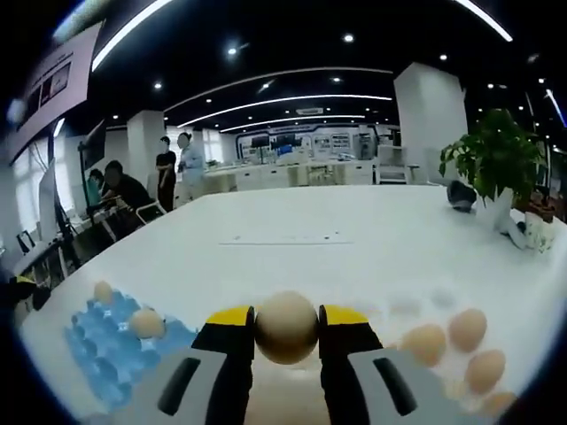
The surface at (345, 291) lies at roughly 9.0 inches from the camera.
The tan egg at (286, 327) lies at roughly 3.3 inches from the camera.
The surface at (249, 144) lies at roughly 204.6 inches from the camera.
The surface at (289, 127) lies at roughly 197.1 inches from the camera.
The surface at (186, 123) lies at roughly 189.6 inches from the camera.
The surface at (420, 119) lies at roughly 87.8 inches from the camera.
